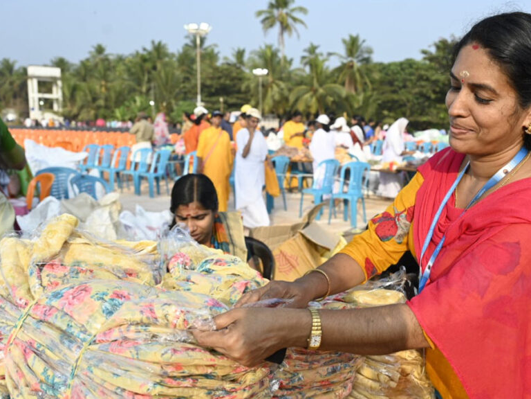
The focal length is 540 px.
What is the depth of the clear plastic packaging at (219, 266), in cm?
142.3
